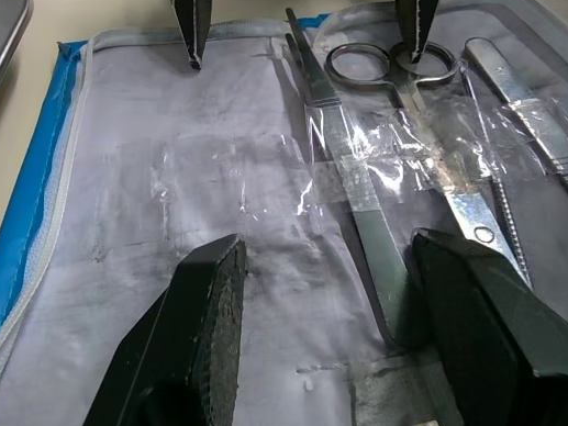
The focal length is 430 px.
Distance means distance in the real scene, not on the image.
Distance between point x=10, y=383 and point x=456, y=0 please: The segment joining point x=10, y=383 and point x=456, y=0 has a length of 0.189 metres.
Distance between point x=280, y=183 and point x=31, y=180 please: The segment joining point x=280, y=183 and point x=31, y=180 has a length of 0.070 metres.
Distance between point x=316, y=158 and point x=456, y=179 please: The segment joining point x=316, y=158 and point x=456, y=179 has a length of 0.037 metres.
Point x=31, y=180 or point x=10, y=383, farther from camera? Of point x=31, y=180 and point x=10, y=383, the camera is farther from point x=31, y=180.
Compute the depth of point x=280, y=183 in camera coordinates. From the lens, point x=280, y=183 is about 0.113 metres away.
